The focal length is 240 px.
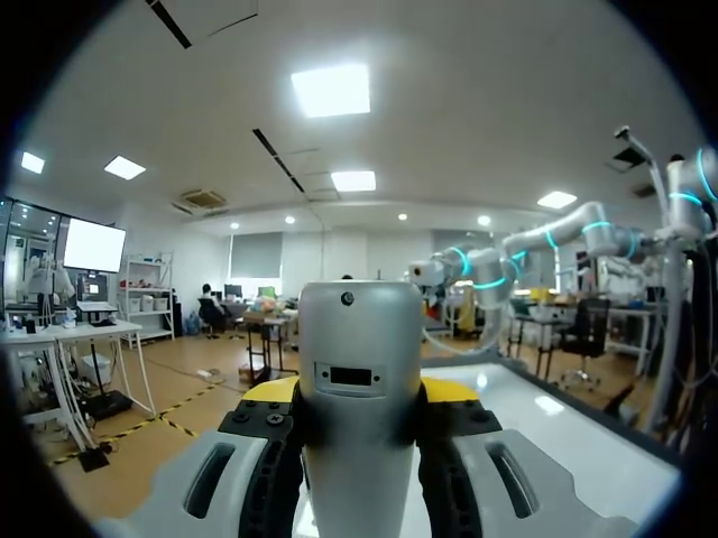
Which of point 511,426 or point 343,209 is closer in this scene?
point 511,426

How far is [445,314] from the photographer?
4320mm

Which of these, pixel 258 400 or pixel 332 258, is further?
pixel 332 258

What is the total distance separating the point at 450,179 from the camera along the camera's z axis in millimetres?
3188

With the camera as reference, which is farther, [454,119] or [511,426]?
[454,119]

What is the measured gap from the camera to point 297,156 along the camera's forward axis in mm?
2580

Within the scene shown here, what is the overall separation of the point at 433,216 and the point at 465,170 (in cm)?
164.8

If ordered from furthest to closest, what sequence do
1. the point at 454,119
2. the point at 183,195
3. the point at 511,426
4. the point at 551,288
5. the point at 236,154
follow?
the point at 551,288 → the point at 183,195 → the point at 236,154 → the point at 454,119 → the point at 511,426

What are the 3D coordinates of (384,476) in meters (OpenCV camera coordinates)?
(0.008, 0.082, 0.072)

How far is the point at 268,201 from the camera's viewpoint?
3.954 metres

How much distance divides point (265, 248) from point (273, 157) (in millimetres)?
2948

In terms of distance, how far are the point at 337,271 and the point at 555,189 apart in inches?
179.91

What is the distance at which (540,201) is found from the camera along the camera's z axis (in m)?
3.422

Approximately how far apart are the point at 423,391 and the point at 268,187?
390.6 centimetres

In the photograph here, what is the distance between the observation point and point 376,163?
2.843m

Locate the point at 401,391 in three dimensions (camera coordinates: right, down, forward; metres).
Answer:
(0.013, 0.041, 0.077)

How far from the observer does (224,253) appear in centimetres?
523.1

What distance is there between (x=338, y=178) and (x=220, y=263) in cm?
383.7

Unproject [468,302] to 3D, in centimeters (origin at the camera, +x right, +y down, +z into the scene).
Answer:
(197.3, 47.3, 421.3)

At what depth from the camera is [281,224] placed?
4.814m

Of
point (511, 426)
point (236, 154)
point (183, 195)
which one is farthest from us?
point (183, 195)

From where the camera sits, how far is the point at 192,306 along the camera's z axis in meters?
4.203
